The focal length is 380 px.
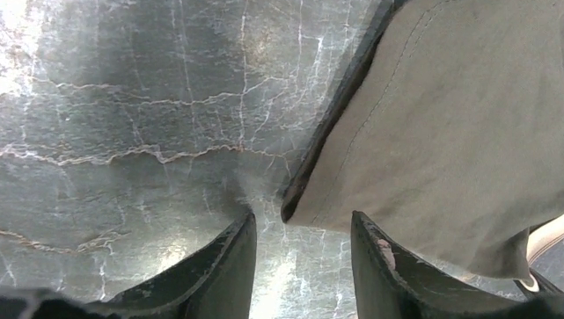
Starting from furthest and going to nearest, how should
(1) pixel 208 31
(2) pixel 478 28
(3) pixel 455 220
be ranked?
(3) pixel 455 220, (2) pixel 478 28, (1) pixel 208 31

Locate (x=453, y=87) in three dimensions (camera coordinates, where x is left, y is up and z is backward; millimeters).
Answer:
(-70, 30, -152)

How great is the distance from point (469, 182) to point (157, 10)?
0.154 meters

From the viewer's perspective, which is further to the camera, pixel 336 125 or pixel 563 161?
pixel 563 161

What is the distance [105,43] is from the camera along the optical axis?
0.108 m

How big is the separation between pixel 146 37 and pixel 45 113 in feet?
0.117

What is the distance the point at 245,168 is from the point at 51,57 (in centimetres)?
6.6

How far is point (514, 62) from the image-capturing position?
15.7 cm

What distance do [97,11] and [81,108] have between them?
27 mm

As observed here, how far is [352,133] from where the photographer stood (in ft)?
0.480

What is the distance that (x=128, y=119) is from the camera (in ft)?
0.390

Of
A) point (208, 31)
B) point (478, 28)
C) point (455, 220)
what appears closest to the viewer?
point (208, 31)

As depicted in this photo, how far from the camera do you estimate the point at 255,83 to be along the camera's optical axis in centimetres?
12.7

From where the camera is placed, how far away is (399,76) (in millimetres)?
142

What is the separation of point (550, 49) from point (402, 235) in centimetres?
10.6

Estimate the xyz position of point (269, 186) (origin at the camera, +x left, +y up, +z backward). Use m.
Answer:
(0.004, -0.011, -0.147)

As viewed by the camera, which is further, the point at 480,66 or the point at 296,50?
the point at 480,66

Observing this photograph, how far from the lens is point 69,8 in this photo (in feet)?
0.333

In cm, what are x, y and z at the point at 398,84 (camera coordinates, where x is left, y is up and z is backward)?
(-4.4, 2.9, -14.4)

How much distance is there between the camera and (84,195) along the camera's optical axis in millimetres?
125

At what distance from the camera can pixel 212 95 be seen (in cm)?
12.4

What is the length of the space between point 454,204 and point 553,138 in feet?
0.209
